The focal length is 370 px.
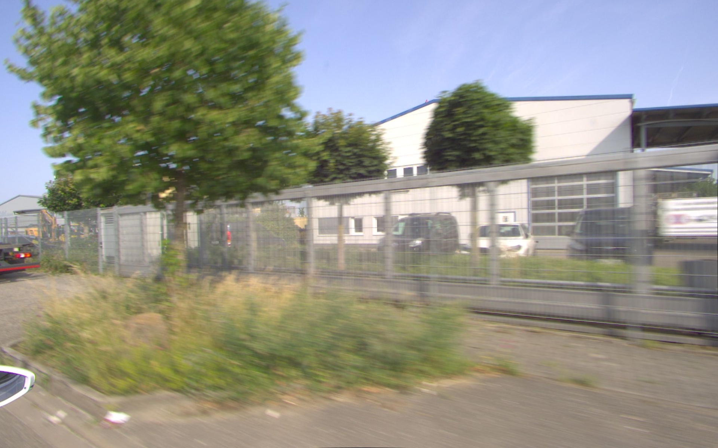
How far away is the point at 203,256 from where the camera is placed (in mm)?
9125

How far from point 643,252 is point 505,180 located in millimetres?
1810

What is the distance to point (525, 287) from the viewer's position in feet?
19.9

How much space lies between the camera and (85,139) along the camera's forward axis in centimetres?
370

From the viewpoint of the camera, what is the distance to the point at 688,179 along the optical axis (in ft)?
13.3

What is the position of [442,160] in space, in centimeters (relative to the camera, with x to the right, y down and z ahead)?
(163, -132, 718)

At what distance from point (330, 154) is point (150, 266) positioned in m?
6.19

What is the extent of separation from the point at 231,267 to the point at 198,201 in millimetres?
3892

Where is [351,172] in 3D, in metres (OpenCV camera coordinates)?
(-0.18, -1.25, 8.14)

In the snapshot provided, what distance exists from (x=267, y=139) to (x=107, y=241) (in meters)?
9.96

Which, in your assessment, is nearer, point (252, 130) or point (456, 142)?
point (252, 130)

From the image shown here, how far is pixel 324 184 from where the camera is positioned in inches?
329

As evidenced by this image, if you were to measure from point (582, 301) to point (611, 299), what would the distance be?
32 cm

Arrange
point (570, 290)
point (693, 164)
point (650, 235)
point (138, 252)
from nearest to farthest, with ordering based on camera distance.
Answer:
point (693, 164) < point (650, 235) < point (570, 290) < point (138, 252)

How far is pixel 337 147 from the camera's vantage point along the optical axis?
8.04m

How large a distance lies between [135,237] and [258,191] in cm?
831

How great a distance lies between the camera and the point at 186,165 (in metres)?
4.44

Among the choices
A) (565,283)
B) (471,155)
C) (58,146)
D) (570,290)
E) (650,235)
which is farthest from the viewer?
(471,155)

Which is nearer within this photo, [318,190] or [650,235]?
[650,235]

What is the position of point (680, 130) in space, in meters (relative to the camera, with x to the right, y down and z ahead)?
(17.03, -5.15, 19.49)

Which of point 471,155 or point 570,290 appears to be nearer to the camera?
point 570,290

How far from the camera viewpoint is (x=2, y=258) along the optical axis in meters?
10.3

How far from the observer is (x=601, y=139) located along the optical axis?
1846 cm
